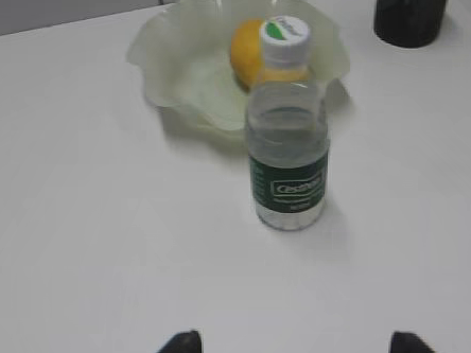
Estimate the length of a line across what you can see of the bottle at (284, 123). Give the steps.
Real size ≈ 5.6 cm
Opposite edges: (245, 128), (325, 118)
Size in the image = √((325 − 245)² + (128 − 118)²) = 81 px
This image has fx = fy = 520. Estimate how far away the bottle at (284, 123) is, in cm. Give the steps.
Distance = focal length × real size / size in the image = 520 × 5.6 / 81 = 36.0 cm
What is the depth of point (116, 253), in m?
0.422
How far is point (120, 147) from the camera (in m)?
0.496
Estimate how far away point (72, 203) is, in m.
0.455
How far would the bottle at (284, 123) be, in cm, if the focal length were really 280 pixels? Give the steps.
Distance = focal length × real size / size in the image = 280 × 5.6 / 81 = 19.4 cm
